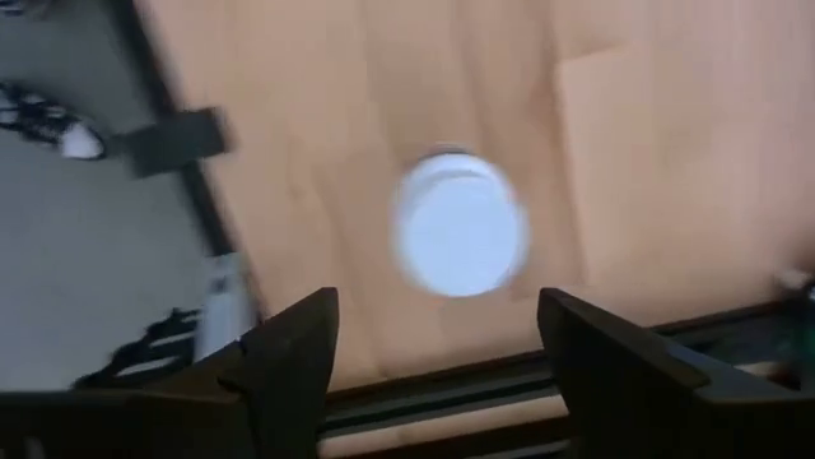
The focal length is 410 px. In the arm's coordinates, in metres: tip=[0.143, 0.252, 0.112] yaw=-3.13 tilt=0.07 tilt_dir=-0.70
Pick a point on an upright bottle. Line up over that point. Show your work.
Upright bottle: pixel (460, 230)
Where the gripper would land: (440, 257)
Gap right in the picture ≈ 0.006 m
Gap up in the picture ≈ 0.010 m
Picture right, in the arm's axes = (cos(yaw), sin(yaw)) = (cos(-3.13), sin(-3.13)) = (-1.000, -0.012)
Picture up, in the arm's axes = (-sin(yaw), cos(yaw)) = (0.012, -1.000)
Move = gap right * picture right + gap up * picture up = 0.006 * (-1.000, -0.012) + 0.010 * (0.012, -1.000) = (-0.006, -0.010) m
New position = tip + move = (0.143, 0.252) + (-0.006, -0.010) = (0.137, 0.242) m
Distance to move = sqrt((-0.006)^2 + (-0.010)^2) = 0.012 m
Lined up to begin with (within 0.02 m)? 0.012 < 0.02, so yes
